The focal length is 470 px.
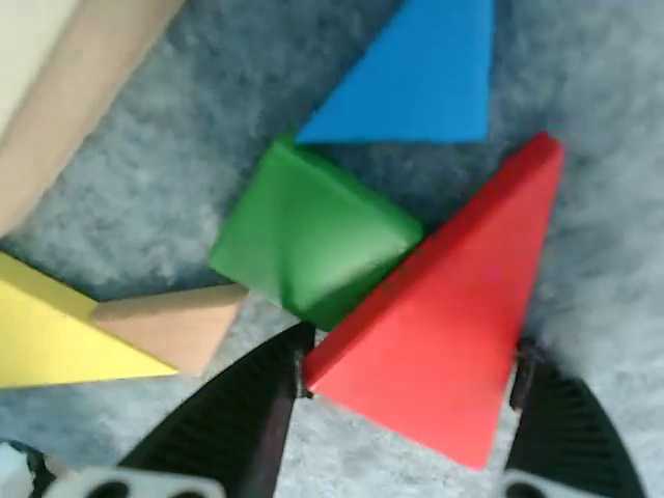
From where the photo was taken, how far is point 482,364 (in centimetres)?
10.3

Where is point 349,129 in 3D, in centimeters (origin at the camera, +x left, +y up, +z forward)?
(-0.1, 2.2, 8.4)

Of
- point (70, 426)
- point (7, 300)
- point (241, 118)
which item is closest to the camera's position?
point (241, 118)

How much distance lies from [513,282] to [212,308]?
2.68 inches

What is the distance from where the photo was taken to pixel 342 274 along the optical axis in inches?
3.95

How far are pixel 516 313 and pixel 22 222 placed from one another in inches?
4.84

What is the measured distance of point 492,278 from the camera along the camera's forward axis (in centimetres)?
9.1

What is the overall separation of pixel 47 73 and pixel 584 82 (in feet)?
0.318

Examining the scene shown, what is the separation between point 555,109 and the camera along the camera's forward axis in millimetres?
84

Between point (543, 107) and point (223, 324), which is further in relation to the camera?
point (223, 324)

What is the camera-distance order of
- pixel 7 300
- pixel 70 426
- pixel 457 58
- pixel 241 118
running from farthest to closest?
pixel 70 426, pixel 7 300, pixel 241 118, pixel 457 58

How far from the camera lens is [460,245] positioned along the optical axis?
0.087 meters

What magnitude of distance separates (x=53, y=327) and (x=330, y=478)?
0.316ft

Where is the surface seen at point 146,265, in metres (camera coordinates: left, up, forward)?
(0.051, -0.004, 0.121)

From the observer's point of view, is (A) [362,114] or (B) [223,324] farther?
(B) [223,324]

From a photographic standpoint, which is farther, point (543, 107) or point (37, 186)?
point (37, 186)

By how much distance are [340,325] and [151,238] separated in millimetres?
52

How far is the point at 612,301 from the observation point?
102 millimetres

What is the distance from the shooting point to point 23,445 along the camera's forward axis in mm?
183

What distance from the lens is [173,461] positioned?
3.08 inches

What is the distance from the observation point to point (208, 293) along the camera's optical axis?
0.382ft

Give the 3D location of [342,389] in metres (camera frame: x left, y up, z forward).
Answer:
(0.000, -0.031, 0.104)

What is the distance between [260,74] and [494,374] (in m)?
0.080
